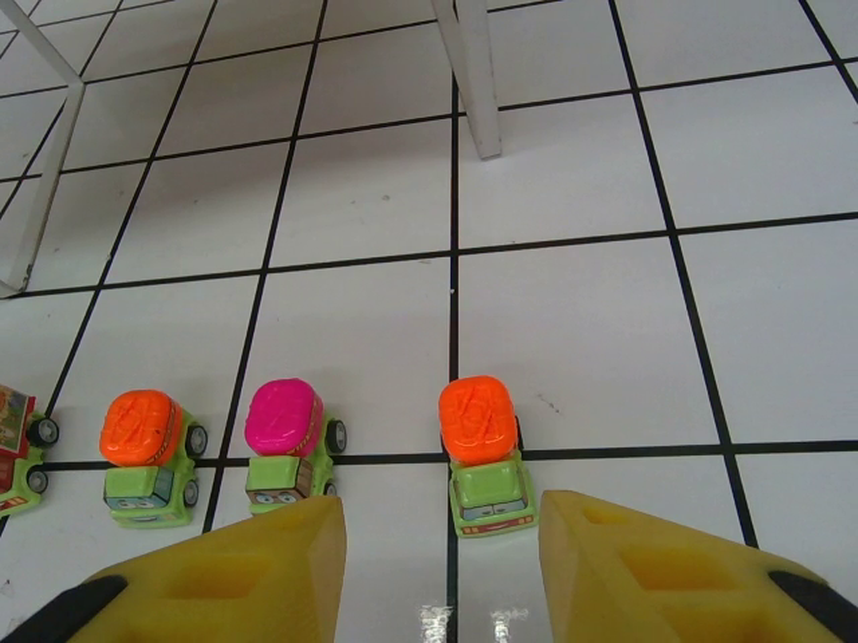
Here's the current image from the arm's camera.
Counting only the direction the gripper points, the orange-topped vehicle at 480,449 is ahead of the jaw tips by 7 cm.
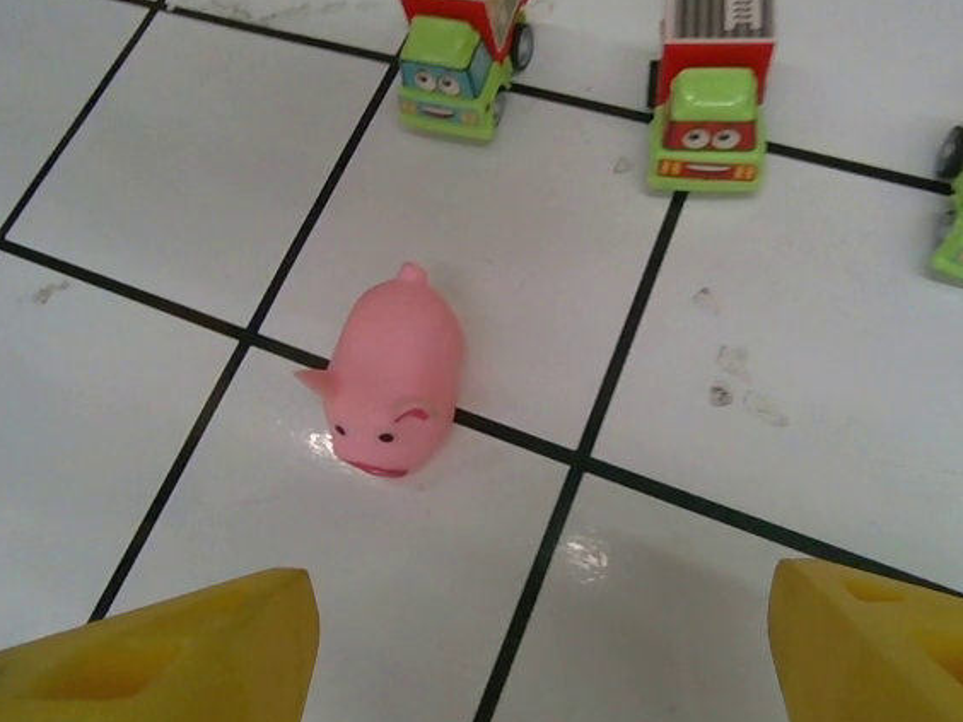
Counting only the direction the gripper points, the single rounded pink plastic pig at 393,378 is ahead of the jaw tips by 7 cm.
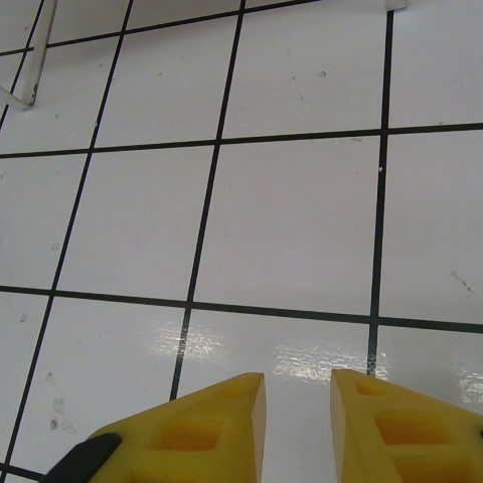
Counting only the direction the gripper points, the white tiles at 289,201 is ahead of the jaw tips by 14 cm.
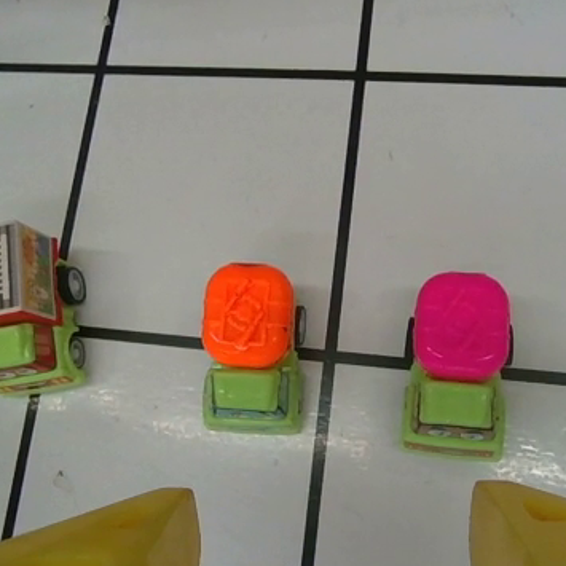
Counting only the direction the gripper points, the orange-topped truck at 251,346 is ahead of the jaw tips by 8 cm.
